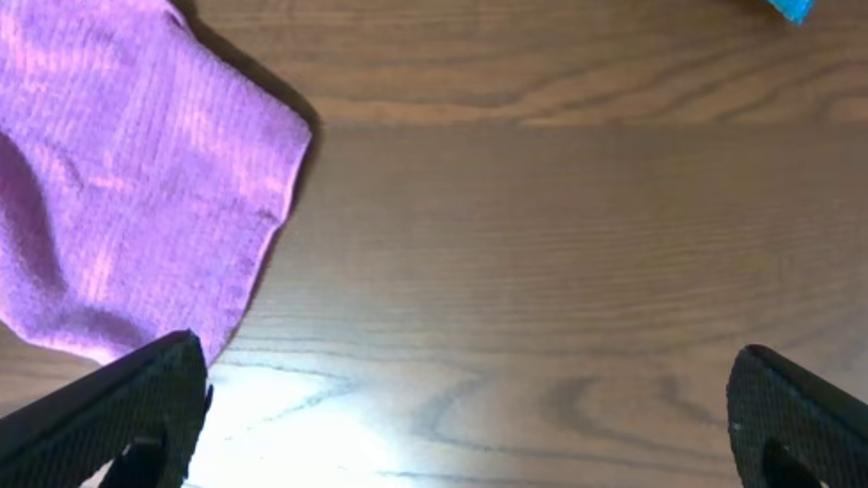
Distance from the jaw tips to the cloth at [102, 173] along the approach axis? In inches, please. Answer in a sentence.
Counting only the direction the gripper points, the cloth at [102, 173] is ahead of the jaw tips by 12.1 inches.
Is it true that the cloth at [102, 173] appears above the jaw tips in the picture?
Yes.
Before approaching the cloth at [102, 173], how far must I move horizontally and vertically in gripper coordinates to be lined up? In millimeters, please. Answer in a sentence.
The alignment correction needed for the cloth at [102, 173] in the gripper frame is 268 millimeters left and 100 millimeters down.
